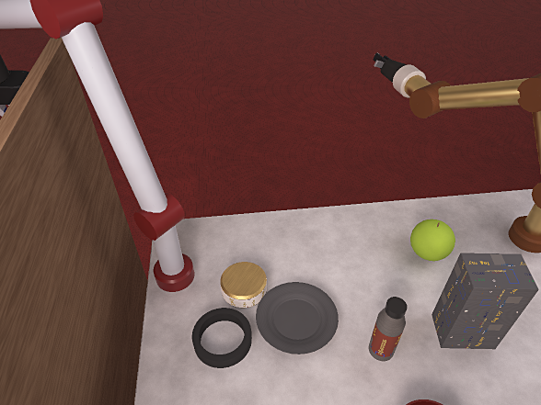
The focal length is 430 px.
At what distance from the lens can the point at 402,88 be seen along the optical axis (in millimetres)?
933

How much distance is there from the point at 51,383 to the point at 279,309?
0.377 meters

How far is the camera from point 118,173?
2147 millimetres

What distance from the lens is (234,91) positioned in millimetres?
2733

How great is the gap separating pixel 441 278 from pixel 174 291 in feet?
1.670

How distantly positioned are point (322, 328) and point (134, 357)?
16.93 inches

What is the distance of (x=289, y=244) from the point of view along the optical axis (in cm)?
88.9

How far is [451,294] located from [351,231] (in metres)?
0.276

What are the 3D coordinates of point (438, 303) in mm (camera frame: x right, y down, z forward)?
(289, 174, 734)

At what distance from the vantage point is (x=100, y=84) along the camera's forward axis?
572 mm

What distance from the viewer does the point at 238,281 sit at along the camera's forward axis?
0.780m

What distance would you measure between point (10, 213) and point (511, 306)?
2.197 feet

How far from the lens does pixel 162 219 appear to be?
68.9 centimetres

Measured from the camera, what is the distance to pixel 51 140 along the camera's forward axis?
59.0cm

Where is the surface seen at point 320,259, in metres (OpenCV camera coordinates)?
(0.101, 0.114, 0.860)

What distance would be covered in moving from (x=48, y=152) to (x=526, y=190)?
0.998 meters

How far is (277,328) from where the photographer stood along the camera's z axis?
2.442 ft

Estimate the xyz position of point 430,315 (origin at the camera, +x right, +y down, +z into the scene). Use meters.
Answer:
(0.286, 0.203, 0.765)
